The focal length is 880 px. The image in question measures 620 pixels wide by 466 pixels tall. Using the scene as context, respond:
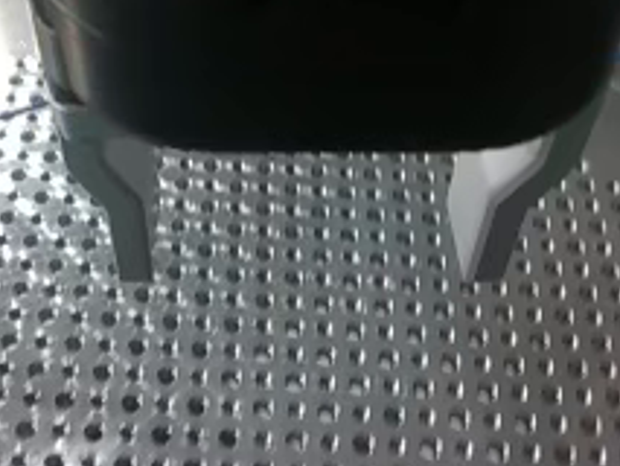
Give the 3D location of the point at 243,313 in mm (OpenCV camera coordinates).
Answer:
(-31, 37, 408)

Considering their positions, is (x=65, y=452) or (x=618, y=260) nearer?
(x=65, y=452)

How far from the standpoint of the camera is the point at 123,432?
36.8 cm

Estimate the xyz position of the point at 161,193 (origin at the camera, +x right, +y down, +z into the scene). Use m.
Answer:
(-0.076, -0.020, 0.448)

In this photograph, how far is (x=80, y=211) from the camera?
435 mm

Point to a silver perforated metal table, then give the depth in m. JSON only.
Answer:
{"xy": [312, 435], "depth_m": 0.374}

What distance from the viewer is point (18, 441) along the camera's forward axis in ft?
1.174

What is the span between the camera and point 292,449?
370mm

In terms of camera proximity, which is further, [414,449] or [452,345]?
[452,345]

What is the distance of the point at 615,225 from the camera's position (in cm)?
46.6

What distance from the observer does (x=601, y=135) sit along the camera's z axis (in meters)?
0.506

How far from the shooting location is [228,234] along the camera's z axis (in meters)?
0.436

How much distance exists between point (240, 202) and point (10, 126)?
133mm

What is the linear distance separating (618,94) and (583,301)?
0.156 metres

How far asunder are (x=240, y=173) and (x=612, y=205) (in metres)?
0.194

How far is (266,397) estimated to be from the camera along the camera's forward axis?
0.382 metres

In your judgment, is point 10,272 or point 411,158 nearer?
point 10,272

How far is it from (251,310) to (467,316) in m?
0.101
